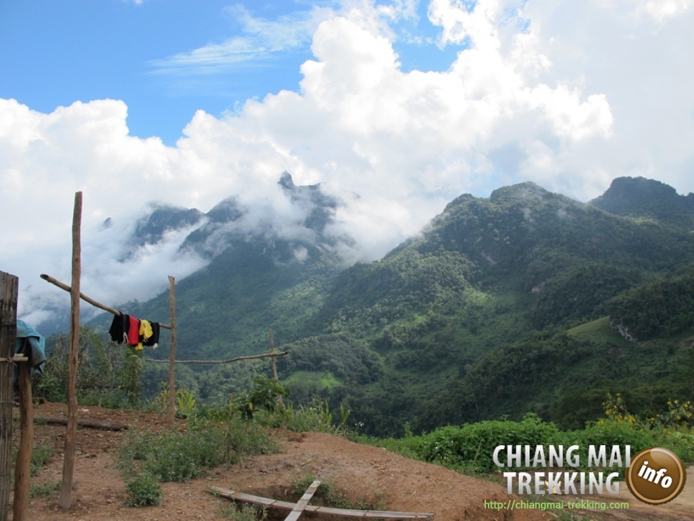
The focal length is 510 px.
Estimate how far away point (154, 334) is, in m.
6.535
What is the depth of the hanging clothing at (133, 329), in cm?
620.3
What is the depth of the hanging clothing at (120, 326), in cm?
605.5
